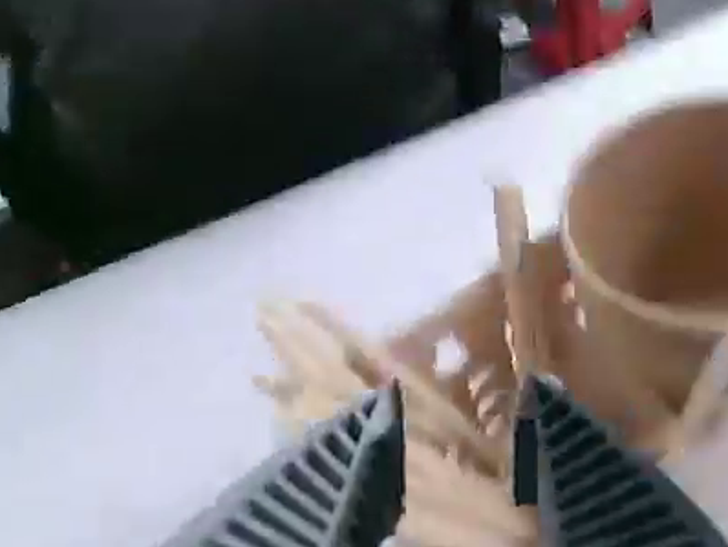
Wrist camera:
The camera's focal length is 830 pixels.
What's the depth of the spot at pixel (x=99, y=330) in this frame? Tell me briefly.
Close to 0.420 m.
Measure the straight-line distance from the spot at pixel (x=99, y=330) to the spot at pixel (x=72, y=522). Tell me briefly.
Somewhere around 0.092 m.
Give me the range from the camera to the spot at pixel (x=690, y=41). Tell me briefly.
0.434 m, roughly.
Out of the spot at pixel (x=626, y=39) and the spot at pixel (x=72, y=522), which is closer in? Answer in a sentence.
It's the spot at pixel (x=72, y=522).
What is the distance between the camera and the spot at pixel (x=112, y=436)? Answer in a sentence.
That's 0.389 m.
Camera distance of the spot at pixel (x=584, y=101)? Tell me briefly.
0.429 m from the camera.
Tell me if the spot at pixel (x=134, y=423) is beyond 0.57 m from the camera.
No.
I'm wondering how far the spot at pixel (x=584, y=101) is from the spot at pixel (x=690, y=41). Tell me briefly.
roughly 0.069 m
